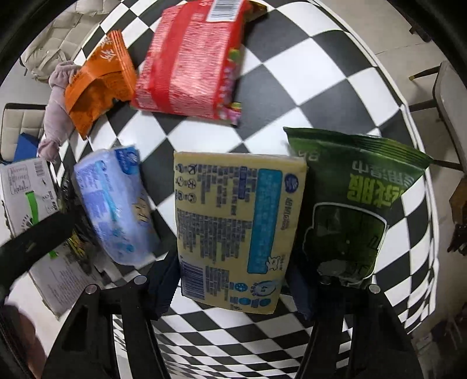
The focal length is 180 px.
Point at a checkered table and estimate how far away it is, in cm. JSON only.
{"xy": [292, 96], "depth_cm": 10.0}
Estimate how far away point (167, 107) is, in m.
0.111
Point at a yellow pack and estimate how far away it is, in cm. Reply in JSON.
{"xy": [236, 227], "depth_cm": 8.7}
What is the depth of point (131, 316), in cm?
5.2
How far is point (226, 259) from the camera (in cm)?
9.3
